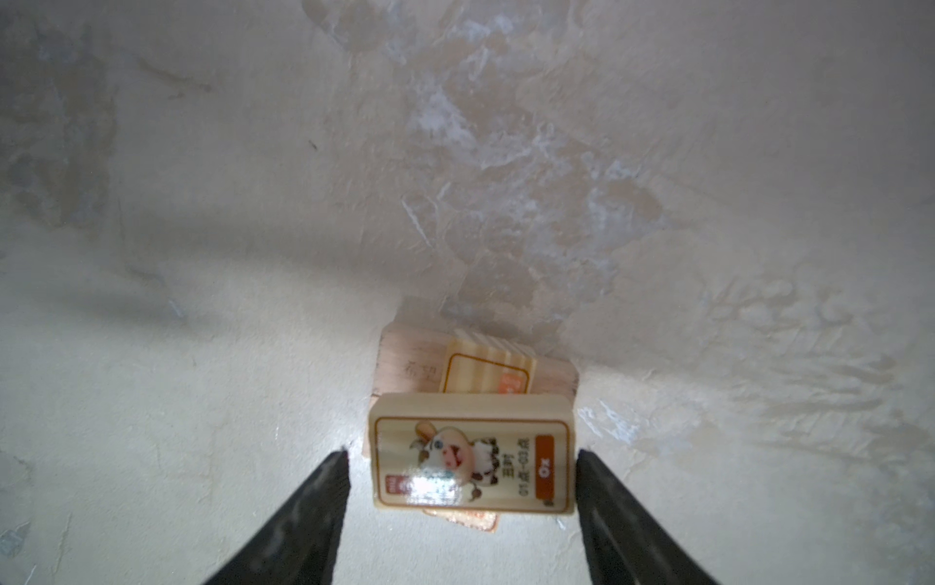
how much sideways and how much vertical for the gripper to target the cartoon ox
Report lengths in cm. Answer in a sentence.
Answer: The gripper is lined up with the cartoon ox once it moves 0.0 centimeters right and 0.3 centimeters up.
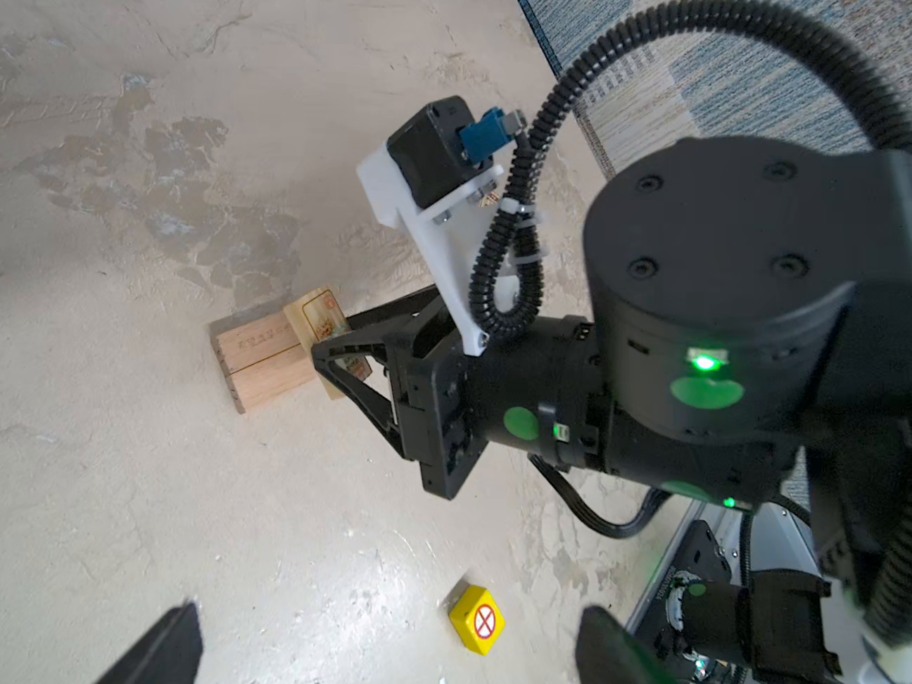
how much sideways and how much vertical for the gripper to target the yellow cube
Report lengths in cm. Answer in a sentence.
Answer: The gripper is lined up with the yellow cube once it moves 6.7 centimeters right and 24.9 centimeters down.
